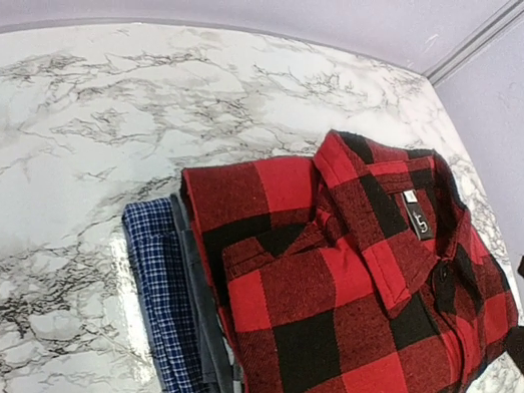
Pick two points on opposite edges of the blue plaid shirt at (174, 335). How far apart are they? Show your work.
Real size: about 3.2 cm
Opposite edges: (150, 342), (194, 331)
Apparent size = sqrt((194 - 150)^2 + (342 - 331)^2) = 45 px
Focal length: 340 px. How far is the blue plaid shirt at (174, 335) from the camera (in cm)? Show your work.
Depth = focal length * real size / apparent size = 340 * 3.2 / 45 = 24.2 cm
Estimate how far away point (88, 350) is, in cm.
22.7
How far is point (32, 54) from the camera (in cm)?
28.0
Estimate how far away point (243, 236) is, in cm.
17.5
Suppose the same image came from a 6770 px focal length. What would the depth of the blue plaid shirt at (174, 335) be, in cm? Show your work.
Depth = focal length * real size / apparent size = 6770 * 3.2 / 45 = 481.4 cm
